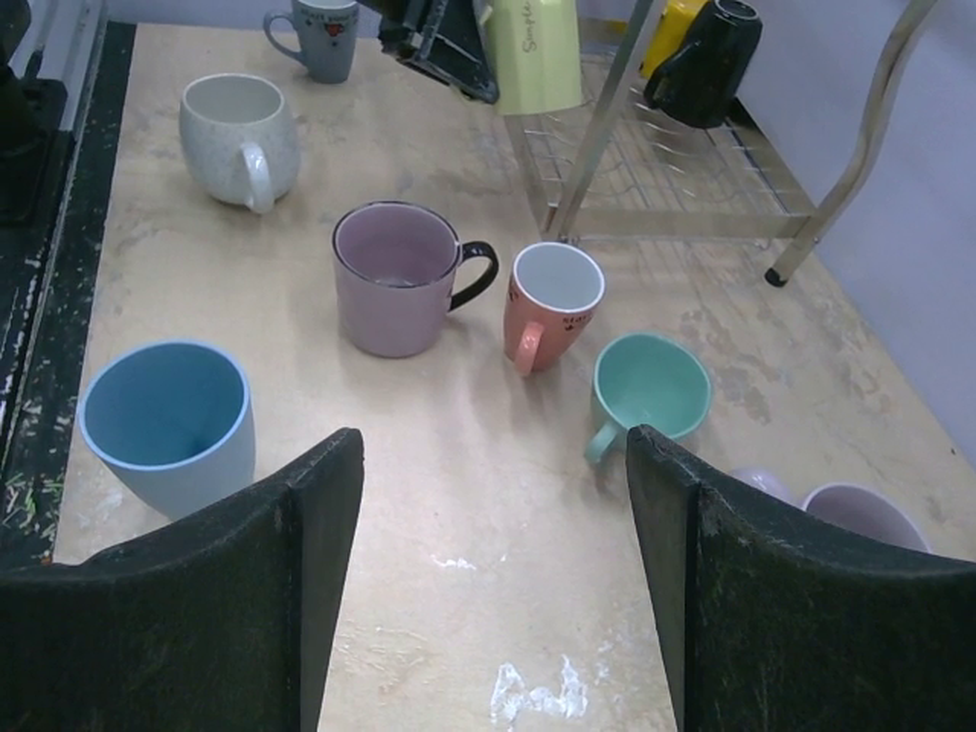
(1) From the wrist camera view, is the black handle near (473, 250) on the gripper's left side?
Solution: yes
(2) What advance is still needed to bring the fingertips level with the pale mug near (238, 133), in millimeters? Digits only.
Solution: 358
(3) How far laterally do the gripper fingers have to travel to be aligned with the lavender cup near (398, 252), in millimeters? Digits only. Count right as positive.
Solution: -77
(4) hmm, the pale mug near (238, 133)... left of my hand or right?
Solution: left
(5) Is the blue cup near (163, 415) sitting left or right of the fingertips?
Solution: left
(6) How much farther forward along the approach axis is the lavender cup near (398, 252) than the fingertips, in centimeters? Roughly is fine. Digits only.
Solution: 29
